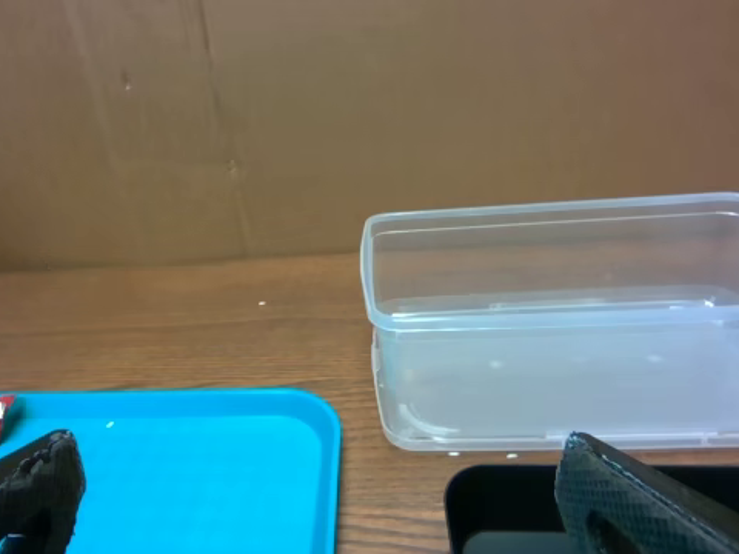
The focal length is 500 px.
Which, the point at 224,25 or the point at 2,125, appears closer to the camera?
the point at 224,25

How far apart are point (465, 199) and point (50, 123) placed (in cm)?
50.3

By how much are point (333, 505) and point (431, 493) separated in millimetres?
65

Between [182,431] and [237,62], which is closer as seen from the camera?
[182,431]

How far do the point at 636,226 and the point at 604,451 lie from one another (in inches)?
16.28

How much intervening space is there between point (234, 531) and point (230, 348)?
198 millimetres

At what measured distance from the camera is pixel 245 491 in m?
0.311

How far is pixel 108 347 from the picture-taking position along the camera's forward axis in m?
0.468

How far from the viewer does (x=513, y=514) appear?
0.916 ft

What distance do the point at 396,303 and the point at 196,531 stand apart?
0.272 m

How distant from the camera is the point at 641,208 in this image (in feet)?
1.438

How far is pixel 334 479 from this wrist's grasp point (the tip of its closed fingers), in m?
0.223

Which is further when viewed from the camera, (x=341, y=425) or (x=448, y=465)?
(x=341, y=425)

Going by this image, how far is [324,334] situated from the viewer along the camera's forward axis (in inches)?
18.65

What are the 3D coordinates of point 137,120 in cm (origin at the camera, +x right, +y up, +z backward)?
(-27.0, 18.2, -55.5)

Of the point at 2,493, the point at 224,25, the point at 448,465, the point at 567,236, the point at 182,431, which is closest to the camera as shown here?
the point at 2,493

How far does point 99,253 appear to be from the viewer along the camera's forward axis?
63.4cm

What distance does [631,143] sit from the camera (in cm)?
58.2

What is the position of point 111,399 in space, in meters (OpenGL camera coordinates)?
(-0.205, -0.098, -0.378)

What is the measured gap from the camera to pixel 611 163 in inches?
23.33

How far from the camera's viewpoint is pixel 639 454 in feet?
1.092

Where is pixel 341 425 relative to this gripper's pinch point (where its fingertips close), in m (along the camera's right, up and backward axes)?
(-0.011, -0.074, -0.271)

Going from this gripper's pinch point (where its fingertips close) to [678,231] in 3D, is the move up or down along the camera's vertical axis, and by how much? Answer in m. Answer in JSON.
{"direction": "up", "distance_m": 0.073}

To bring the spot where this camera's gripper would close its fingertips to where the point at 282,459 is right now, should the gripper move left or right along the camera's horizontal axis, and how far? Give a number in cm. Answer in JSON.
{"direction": "left", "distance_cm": 4.9}

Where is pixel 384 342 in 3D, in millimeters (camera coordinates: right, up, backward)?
(8, -39, -298)

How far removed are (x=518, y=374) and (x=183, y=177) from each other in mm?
436

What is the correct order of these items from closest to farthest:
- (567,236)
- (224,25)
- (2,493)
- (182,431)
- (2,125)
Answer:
(2,493) → (182,431) → (567,236) → (224,25) → (2,125)
